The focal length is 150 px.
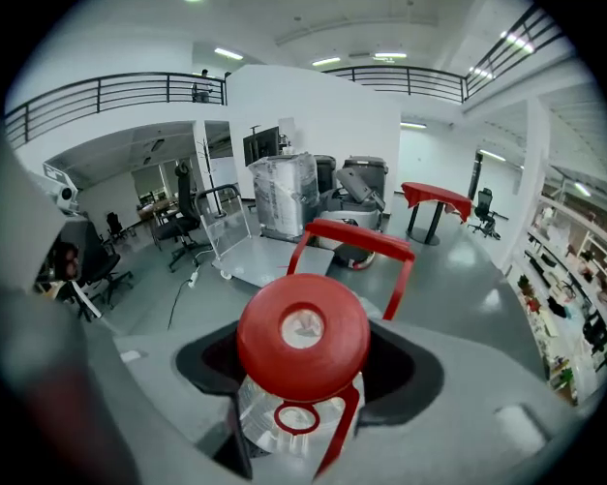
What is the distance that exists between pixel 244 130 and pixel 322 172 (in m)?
2.781

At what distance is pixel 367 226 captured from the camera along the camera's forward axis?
1.171 m

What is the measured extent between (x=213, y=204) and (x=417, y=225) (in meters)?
4.688

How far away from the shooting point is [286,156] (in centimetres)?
131.7

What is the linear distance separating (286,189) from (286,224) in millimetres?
375

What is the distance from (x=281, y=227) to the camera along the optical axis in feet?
5.398

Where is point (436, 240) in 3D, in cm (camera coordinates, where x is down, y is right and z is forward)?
(-3.9, 205.5, 181.2)

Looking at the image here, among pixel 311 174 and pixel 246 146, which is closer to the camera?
pixel 311 174

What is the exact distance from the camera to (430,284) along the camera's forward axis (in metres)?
1.160

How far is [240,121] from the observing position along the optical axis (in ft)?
9.747

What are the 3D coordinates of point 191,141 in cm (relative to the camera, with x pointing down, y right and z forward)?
(-429.2, -475.2, 460.2)

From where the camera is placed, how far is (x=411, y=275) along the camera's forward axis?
129.1 cm

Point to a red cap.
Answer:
(302, 332)

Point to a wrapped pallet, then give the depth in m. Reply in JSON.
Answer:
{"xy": [282, 193], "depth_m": 1.453}

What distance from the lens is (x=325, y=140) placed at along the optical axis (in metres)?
2.384

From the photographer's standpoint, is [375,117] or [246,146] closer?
[375,117]

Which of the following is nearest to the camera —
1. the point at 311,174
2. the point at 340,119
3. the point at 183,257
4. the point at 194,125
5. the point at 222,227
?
the point at 222,227

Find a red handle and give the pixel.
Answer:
(362, 242)

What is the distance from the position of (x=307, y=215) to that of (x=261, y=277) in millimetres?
825

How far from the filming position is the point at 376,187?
5.531ft
